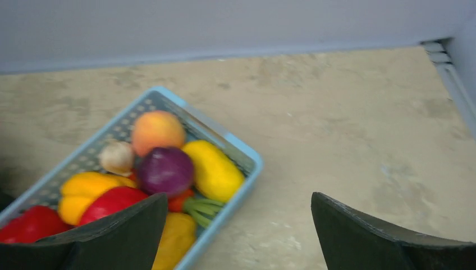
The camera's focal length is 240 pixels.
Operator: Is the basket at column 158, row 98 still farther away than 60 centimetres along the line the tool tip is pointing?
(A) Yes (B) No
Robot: B
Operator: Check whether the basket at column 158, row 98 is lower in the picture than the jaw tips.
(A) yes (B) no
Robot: B
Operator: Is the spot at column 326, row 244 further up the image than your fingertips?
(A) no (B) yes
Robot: A
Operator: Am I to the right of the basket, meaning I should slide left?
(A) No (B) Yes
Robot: B
